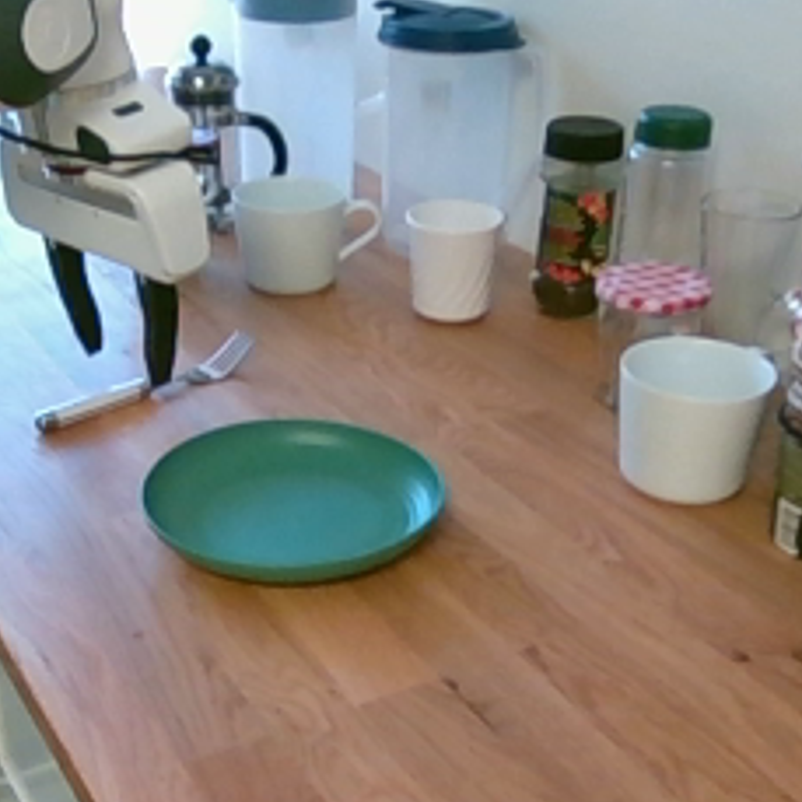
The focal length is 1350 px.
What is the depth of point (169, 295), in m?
0.959
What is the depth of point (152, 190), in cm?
87.5
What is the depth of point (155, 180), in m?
0.877
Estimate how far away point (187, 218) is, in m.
0.895
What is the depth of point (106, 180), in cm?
88.6
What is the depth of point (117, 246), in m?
0.933
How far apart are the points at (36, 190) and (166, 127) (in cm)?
15.0
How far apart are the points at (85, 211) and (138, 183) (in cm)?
8.6
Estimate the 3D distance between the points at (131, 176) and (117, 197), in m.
0.039
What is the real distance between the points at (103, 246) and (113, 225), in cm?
2.7
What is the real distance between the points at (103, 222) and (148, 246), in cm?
5.2
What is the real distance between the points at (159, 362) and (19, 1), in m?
0.283
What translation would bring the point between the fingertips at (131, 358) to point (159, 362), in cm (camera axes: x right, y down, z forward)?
2.7, 1.0, -4.5
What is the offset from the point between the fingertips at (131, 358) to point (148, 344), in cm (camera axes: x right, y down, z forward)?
2.0, -0.2, -5.3
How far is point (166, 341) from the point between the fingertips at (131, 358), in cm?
6.2
